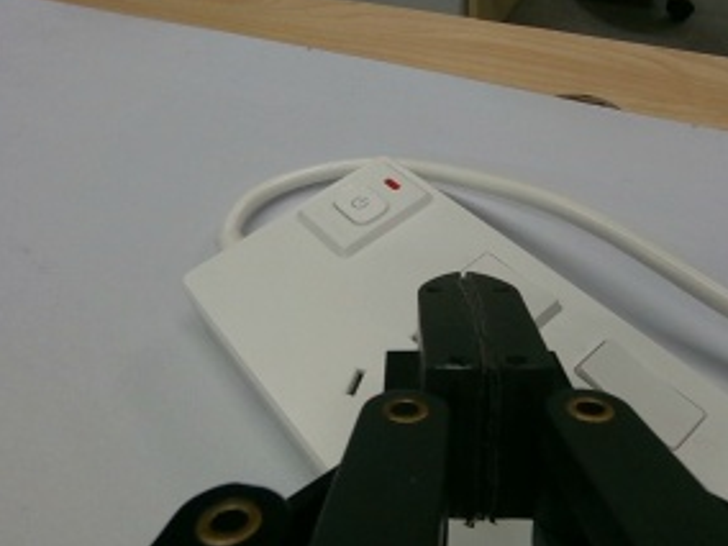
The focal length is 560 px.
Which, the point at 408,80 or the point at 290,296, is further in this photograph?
the point at 408,80

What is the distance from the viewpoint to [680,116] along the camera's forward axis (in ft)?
0.887

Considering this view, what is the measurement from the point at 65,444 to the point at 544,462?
16.1cm

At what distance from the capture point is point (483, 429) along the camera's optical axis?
78 millimetres

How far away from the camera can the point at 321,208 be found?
0.624 ft

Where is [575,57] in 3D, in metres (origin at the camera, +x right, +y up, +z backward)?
(0.124, 0.126, -0.317)

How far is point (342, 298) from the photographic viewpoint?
166 millimetres

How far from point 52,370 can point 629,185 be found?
0.222 meters

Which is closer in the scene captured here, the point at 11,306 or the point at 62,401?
the point at 62,401

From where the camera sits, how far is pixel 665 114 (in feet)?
0.897

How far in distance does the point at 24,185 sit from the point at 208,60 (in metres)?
0.118

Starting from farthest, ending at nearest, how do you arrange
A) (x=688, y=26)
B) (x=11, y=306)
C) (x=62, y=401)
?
(x=688, y=26) > (x=11, y=306) > (x=62, y=401)

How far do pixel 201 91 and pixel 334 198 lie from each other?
0.153m

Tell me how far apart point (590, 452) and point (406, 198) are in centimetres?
13.4

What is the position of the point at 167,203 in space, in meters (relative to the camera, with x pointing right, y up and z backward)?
(-0.083, 0.030, -0.249)

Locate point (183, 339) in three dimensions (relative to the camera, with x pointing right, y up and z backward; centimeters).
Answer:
(-6.2, -2.3, -19.9)

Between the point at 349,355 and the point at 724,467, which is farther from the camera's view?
the point at 349,355

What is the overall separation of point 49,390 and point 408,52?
26.8cm

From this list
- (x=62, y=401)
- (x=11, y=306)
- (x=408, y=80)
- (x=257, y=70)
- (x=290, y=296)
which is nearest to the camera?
(x=290, y=296)

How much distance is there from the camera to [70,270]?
0.231 m

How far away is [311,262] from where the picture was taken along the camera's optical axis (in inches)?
6.98

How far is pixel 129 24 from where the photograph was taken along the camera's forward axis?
14.54 inches

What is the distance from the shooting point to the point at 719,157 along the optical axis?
21.5cm
